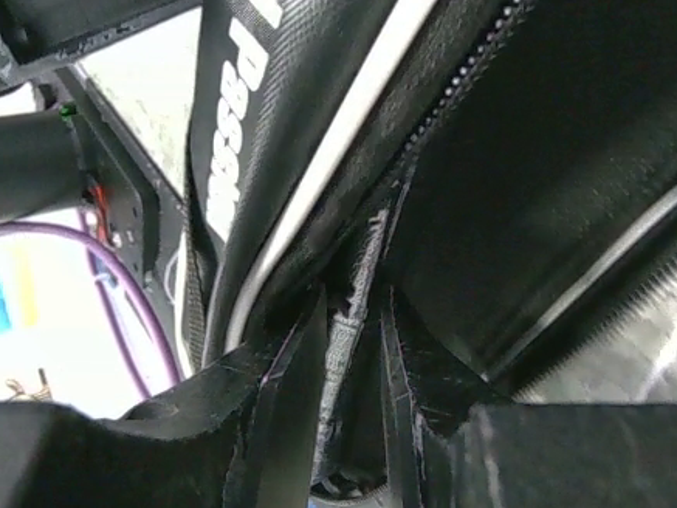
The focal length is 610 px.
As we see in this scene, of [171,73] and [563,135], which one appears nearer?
[563,135]

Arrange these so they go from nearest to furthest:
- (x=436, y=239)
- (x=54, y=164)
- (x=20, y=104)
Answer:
(x=436, y=239), (x=54, y=164), (x=20, y=104)

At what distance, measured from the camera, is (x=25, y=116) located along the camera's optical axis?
0.367 meters

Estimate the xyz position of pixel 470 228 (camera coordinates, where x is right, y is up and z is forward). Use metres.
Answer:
(0.031, 0.006, 0.143)

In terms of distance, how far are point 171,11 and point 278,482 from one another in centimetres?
12.8

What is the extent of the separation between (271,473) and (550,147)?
80mm

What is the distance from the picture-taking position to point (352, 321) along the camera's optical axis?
0.471 ft

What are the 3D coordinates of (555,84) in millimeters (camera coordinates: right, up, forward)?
(42, 33, 115)

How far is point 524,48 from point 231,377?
0.082m

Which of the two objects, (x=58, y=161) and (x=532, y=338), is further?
(x=58, y=161)

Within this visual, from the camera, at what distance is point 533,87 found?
118 mm

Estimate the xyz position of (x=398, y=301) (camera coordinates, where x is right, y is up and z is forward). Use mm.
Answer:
(13, -10, 130)

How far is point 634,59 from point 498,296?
62 millimetres

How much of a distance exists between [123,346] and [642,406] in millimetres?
450

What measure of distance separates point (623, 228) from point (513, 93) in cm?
3.5

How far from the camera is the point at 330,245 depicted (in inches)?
4.57

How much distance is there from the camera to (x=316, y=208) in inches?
4.26

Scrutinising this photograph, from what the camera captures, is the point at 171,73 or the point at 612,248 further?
the point at 171,73

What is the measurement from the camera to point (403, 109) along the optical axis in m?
0.092

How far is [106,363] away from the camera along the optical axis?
52.7cm

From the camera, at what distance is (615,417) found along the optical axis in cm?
3.3

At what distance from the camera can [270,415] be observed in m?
0.092

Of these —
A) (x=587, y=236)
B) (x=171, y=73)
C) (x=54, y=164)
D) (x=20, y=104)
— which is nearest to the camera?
(x=587, y=236)
